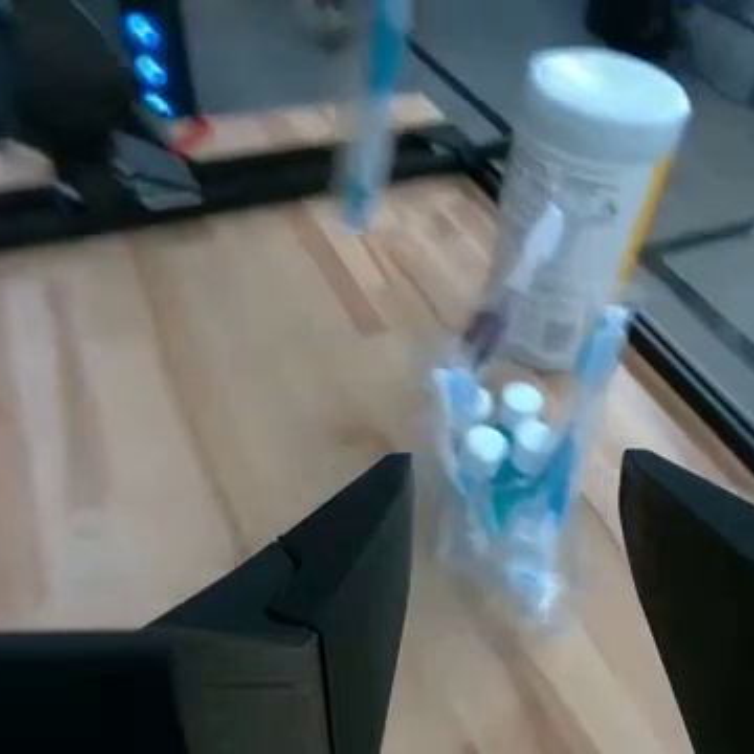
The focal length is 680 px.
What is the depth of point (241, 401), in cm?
48.9
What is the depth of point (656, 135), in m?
0.41
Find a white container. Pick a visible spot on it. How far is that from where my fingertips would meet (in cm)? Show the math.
Where the fingertips would meet: pixel (532, 488), depth ≈ 10.9 cm
White container: pixel (606, 107), depth ≈ 41.1 cm
Forward = object depth - fingertip depth = 41.1 - 10.9 = 30.2 cm
Right of the fingertips ≈ 7.4 cm
Down from the fingertips ≈ -17.8 cm
Total distance = sqrt(forward^2 + right^2 + down^2) = sqrt(30.2^2 + 7.4^2 + (-17.8)^2) = 35.8 cm
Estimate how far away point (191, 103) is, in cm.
219.7
